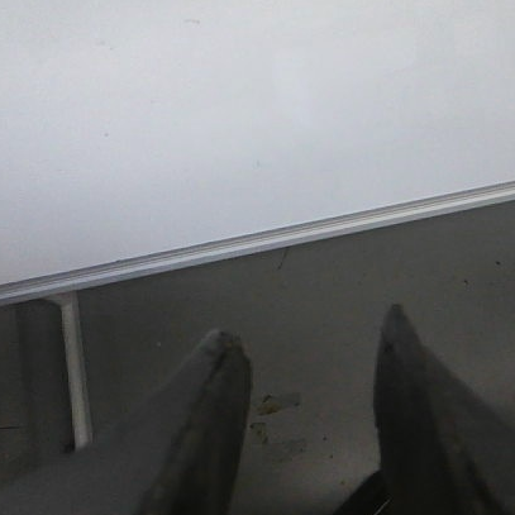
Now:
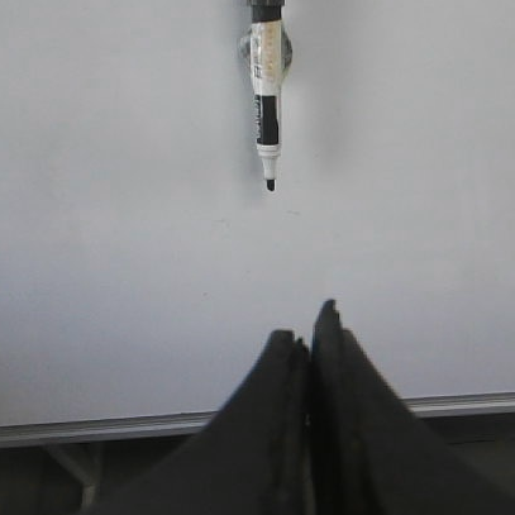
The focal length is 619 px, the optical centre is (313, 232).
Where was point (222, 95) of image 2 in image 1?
out of view
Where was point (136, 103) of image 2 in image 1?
out of view
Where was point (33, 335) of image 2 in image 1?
out of view
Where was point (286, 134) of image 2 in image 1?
out of view
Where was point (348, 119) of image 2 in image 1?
out of view
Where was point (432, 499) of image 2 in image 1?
on the gripper
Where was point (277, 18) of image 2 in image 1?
out of view
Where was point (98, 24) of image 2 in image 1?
out of view
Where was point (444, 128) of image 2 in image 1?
out of view
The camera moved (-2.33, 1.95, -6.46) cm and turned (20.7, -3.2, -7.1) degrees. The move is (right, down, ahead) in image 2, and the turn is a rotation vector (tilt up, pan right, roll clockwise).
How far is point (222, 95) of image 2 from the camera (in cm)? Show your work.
Match in image 1: out of view, so can't triangulate
Estimated depth ≈ 36.8 cm
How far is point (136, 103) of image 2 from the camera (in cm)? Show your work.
Match in image 1: out of view, so can't triangulate
Estimated depth ≈ 36.6 cm
